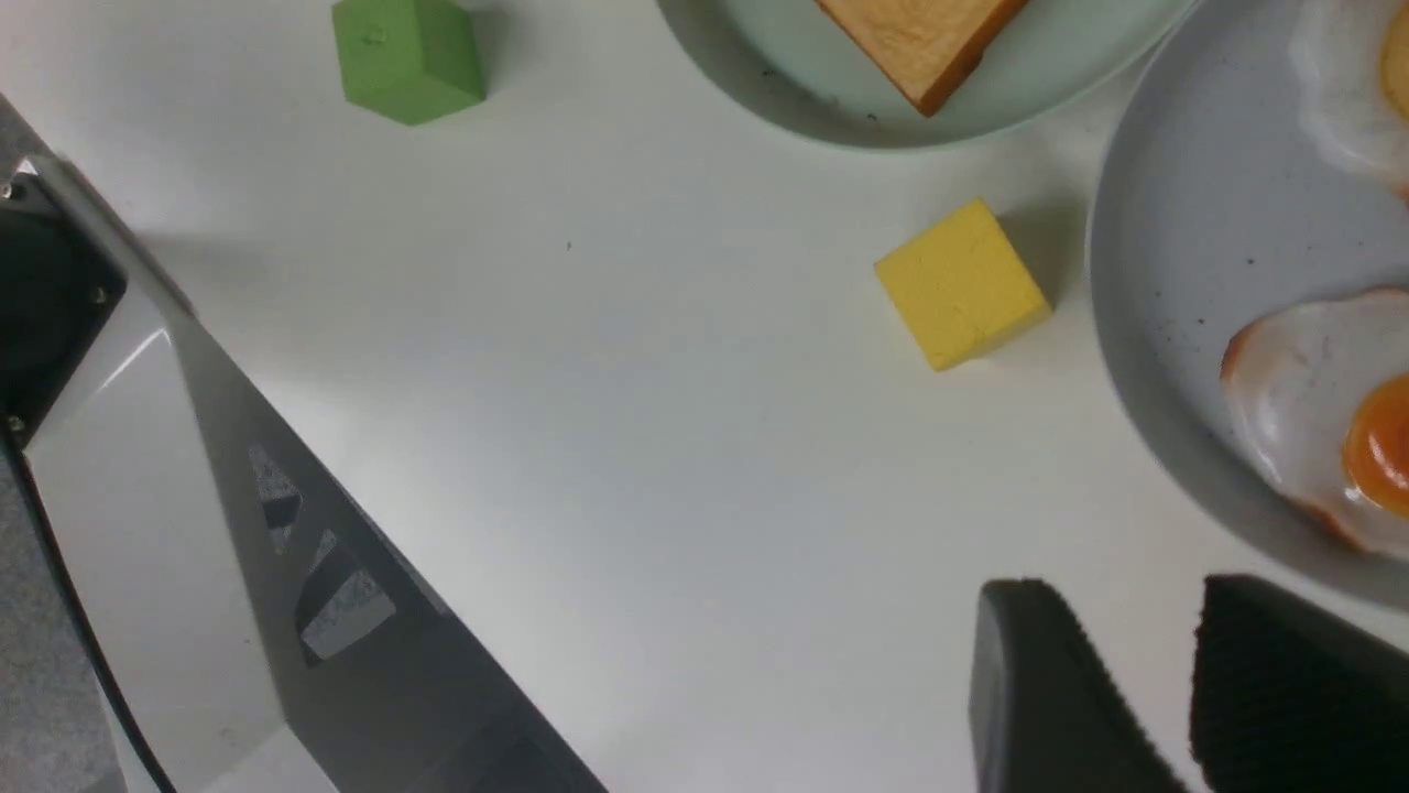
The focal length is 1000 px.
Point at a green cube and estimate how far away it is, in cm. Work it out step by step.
Location: (410, 57)
Opposite edges: (339, 62), (480, 62)
Span in pixels = 480 − 339 = 141 px
Real span ≈ 4.8 cm
Distance from the camera = focal length × real span ÷ span in pixels = 1000 × 4.8 ÷ 141 = 34.0 cm
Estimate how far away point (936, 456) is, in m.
0.311
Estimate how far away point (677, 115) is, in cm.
34.1
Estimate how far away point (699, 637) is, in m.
0.340
